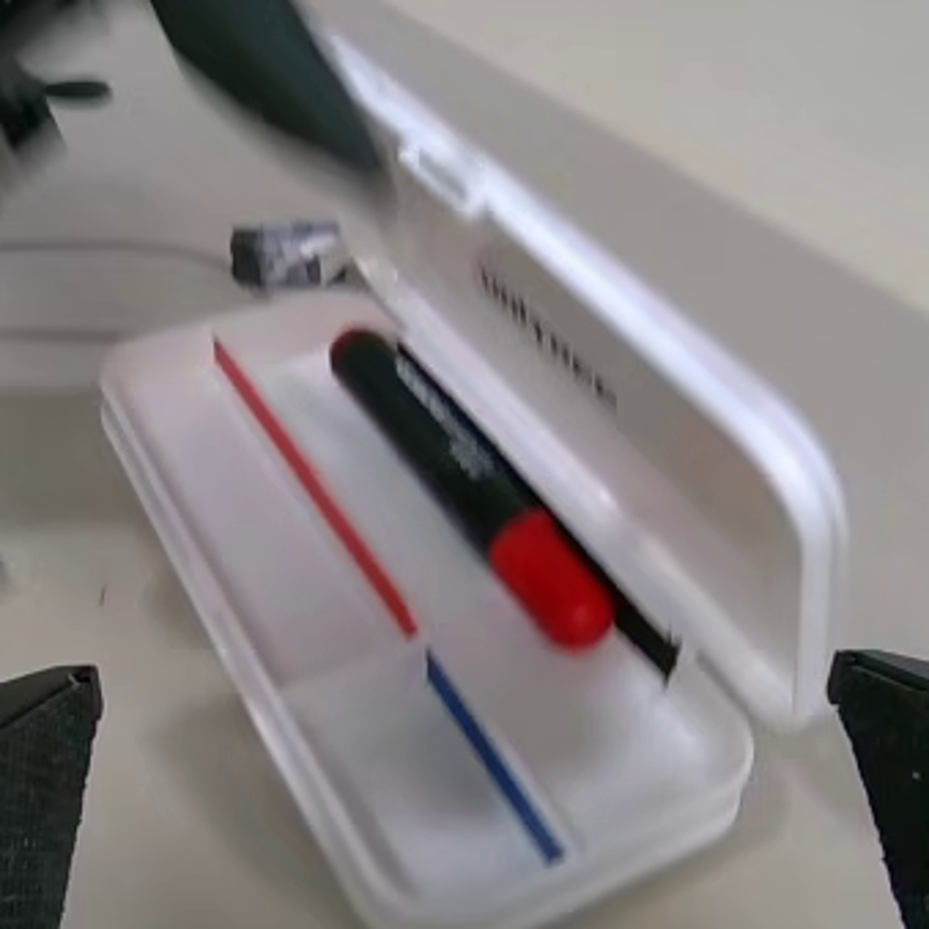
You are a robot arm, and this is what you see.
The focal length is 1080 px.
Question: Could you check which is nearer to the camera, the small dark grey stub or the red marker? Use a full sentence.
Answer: Out of the small dark grey stub and the red marker, closest to the camera is the red marker.

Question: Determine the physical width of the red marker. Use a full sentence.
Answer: Side to side, the width of the red marker is about 1.8 centimeters.

